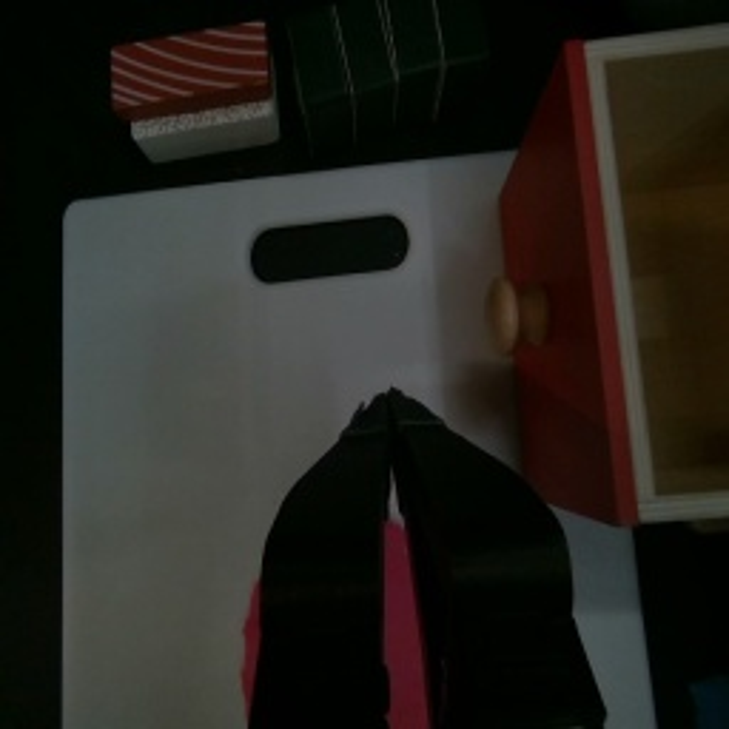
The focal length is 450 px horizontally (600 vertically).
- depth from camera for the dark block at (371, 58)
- Approx. 22 cm
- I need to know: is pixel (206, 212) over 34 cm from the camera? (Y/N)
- N
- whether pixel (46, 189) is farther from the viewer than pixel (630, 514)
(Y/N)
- Y
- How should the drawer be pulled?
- Grip the round knob on its front and pull gently and straight.
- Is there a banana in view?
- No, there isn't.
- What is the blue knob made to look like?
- The knob isn't blue; it is a light wood colour with a rounded shape.
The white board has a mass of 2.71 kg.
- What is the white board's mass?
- The white board's mass is 2.71 kg.
